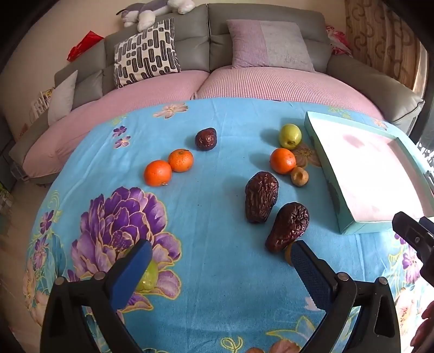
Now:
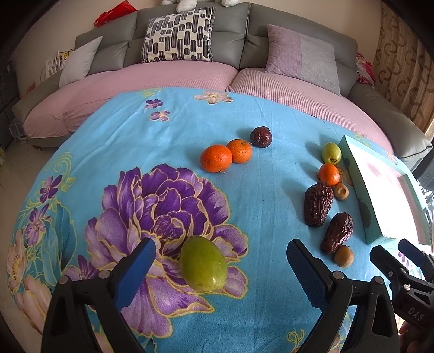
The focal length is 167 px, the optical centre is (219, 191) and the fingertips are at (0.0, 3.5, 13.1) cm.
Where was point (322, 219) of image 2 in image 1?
[263, 214]
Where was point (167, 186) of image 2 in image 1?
[120, 206]
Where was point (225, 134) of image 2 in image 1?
[174, 145]
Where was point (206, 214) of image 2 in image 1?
[148, 225]
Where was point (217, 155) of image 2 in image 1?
[152, 171]
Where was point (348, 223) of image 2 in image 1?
[296, 215]
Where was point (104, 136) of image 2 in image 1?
[82, 170]
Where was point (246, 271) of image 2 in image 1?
[179, 275]
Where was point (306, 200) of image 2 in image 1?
[246, 196]
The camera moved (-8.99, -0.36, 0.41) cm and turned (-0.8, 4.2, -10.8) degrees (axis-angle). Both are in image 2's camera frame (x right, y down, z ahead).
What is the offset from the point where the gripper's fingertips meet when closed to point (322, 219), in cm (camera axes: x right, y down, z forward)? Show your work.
Match in image 1: (263, 214)
Lens distortion: too large to triangulate
Depth ≈ 16.1 cm
Right of the camera ≈ 11.6 cm
Down from the camera ≈ 3.1 cm
Offset = (right, down, depth) - fingertips = (11.6, 3.1, 16.1) - (0.0, 3.5, 13.1) = (11.6, -0.4, 3.0) cm
Would the fingertips close on that exact spot? no
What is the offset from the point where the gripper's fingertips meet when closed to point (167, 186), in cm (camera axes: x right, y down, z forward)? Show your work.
Match in image 1: (120, 206)
Lens distortion: too large to triangulate
Depth ≈ 18.4 cm
Right of the camera ≈ -6.0 cm
Down from the camera ≈ -0.5 cm
Offset = (right, down, depth) - fingertips = (-6.0, -0.5, 18.4) - (0.0, 3.5, 13.1) = (-6.0, -4.0, 5.3) cm
Would the fingertips close on that exact spot? no
